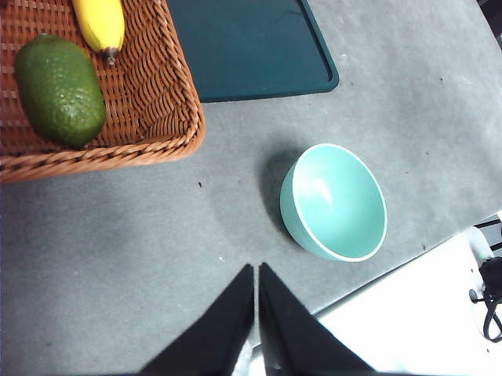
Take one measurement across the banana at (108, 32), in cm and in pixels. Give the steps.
Actual span ~ 3.4 cm
Endpoints: (81, 32), (124, 32)
Span in the image = 124 - 81 = 43 px
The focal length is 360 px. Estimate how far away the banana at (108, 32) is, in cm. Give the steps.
Depth = focal length * actual span / span in the image = 360 * 3.4 / 43 = 28.5 cm
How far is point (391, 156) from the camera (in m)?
0.51
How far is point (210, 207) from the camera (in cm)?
33.7
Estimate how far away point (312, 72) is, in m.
0.48
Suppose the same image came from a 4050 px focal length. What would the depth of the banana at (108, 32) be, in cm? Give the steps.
Depth = focal length * actual span / span in the image = 4050 * 3.4 / 43 = 320.2 cm
